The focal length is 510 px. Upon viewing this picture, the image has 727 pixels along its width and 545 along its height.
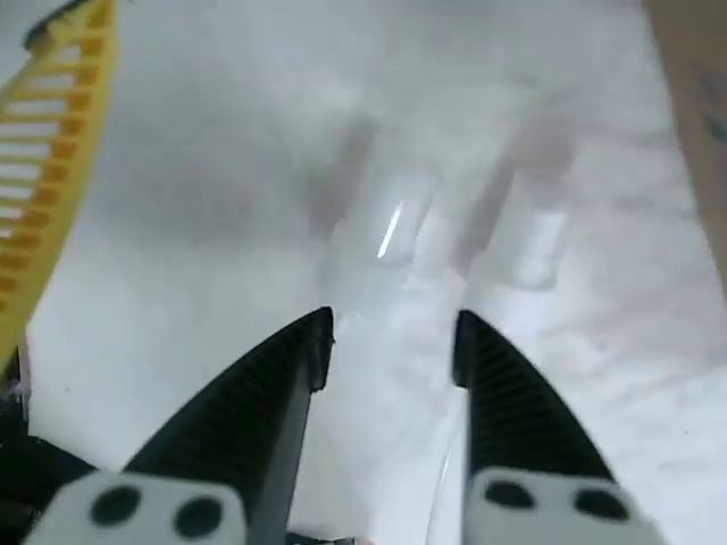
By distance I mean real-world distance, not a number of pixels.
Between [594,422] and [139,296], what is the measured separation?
6.42 inches

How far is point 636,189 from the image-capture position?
139 millimetres

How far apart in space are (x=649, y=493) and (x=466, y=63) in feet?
0.60

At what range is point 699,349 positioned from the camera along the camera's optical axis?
166 millimetres

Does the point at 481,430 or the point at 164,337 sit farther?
the point at 164,337

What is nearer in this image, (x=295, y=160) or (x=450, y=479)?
(x=295, y=160)

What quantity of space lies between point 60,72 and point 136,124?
0.133 feet

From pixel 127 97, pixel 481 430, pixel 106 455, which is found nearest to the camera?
pixel 481 430

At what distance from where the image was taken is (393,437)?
0.640ft

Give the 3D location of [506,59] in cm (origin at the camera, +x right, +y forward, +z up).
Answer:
(3.2, 12.4, 5.2)

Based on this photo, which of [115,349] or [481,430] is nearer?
[481,430]

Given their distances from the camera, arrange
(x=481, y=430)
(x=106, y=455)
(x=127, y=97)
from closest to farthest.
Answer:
(x=481, y=430) < (x=127, y=97) < (x=106, y=455)

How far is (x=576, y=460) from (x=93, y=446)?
0.19 meters

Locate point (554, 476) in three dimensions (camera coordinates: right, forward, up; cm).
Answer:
(2.9, 8.2, -3.2)

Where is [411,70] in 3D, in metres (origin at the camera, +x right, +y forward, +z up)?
(0.010, 0.126, 0.050)

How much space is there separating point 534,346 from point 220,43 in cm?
12.8

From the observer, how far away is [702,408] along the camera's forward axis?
17.9 centimetres

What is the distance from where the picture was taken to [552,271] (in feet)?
0.49

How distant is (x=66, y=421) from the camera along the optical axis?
193 millimetres

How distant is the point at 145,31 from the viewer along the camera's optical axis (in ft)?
0.40

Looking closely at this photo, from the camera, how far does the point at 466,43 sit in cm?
12.3

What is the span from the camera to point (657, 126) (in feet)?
0.43
